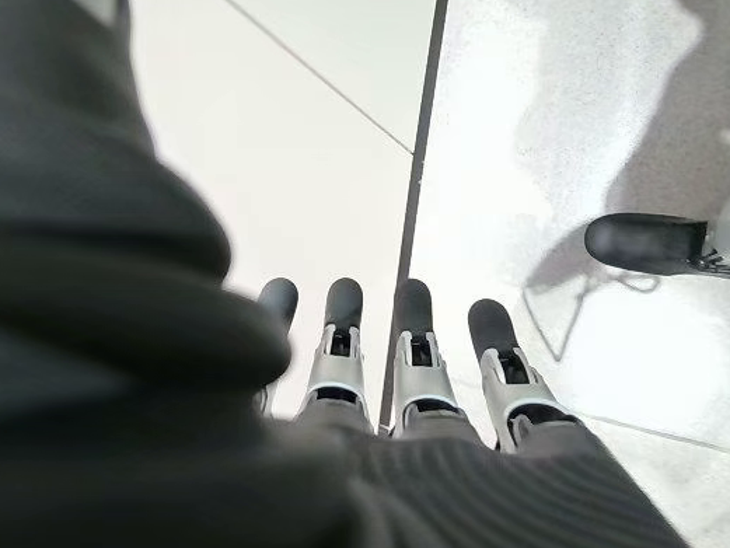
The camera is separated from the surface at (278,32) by 32.8 cm.
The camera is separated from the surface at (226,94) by 29.0 cm.
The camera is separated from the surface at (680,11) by 54.1 cm.
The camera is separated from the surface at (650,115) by 54.5 cm.
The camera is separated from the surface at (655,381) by 51.0 cm.
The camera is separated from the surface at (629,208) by 54.3 cm.
